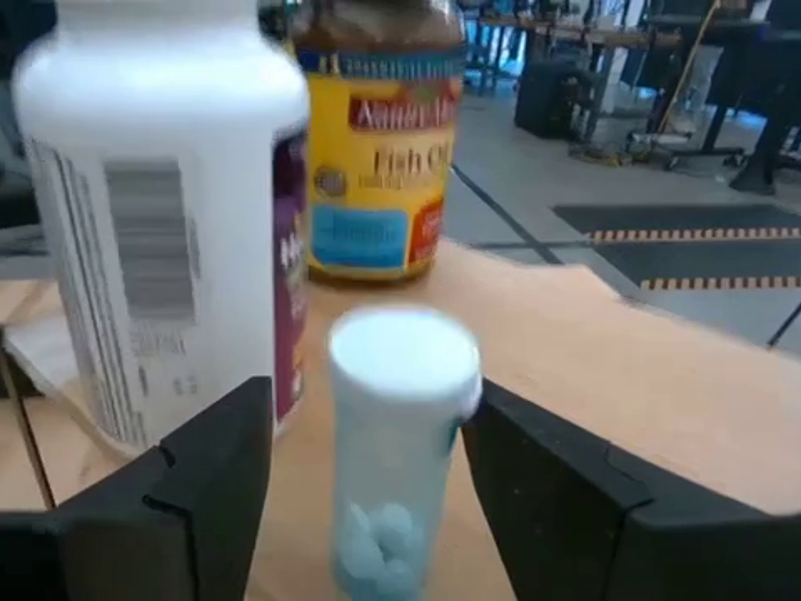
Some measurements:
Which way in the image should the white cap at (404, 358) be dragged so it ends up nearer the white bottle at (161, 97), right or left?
left
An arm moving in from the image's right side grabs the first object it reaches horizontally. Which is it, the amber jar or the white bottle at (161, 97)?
the amber jar
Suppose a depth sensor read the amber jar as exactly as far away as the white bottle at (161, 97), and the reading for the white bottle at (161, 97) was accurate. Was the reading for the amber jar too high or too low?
too low
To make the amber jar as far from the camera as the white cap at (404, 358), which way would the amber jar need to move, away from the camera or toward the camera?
toward the camera
